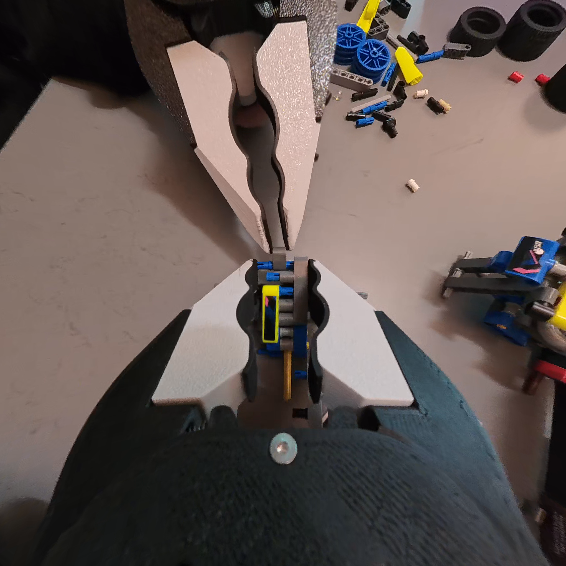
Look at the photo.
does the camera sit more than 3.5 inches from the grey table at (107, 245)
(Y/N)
Y.

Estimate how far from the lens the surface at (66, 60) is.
The surface at (66, 60) sits about 8.1 inches away.

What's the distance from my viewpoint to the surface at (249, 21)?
About 4.4 inches.

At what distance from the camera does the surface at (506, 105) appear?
8.4 inches.

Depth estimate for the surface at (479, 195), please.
I'd estimate 7.6 inches.

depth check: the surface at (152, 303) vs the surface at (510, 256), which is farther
I'd go with the surface at (152, 303).

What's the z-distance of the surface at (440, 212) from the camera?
Its depth is about 7.5 inches.

